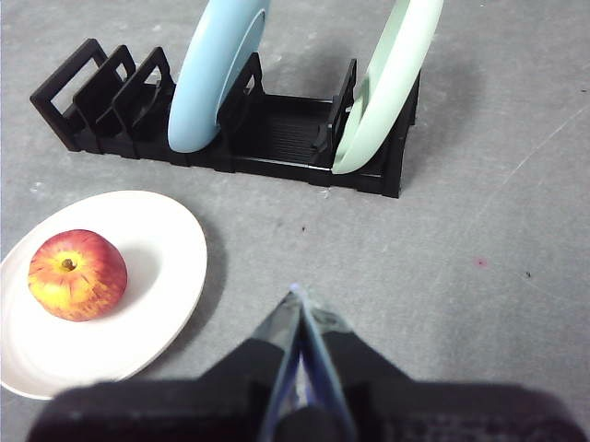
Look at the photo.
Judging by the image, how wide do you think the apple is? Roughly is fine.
7 centimeters
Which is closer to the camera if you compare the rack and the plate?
the plate
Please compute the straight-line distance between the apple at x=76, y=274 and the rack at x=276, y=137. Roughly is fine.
25 centimeters
